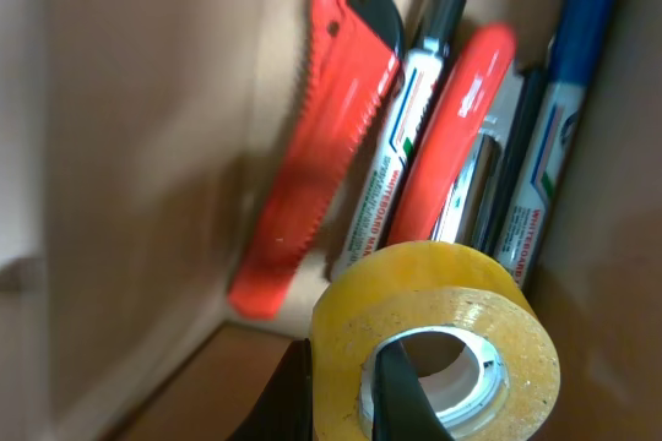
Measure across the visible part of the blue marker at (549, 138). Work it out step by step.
Actual size ≈ 1.5 cm
Edge pixels: (533, 134), (570, 145)
Size in the image = √((570 − 533)² + (145 − 134)²) = 39 px
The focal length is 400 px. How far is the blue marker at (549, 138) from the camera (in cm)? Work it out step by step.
Distance from the camera = focal length × actual size / size in the image = 400 × 1.5 / 39 = 15.4 cm
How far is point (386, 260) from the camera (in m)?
0.09
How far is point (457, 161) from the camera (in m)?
0.14
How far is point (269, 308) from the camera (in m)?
0.17
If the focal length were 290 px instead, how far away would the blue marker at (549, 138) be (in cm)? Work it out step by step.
Distance from the camera = focal length × actual size / size in the image = 290 × 1.5 / 39 = 11.2 cm
